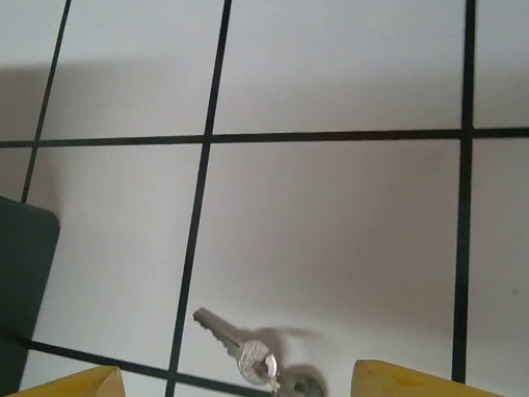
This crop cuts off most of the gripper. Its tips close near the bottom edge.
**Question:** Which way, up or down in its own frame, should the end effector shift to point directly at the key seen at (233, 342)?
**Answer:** down

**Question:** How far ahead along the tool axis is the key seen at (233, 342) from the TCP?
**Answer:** 5.4 centimetres

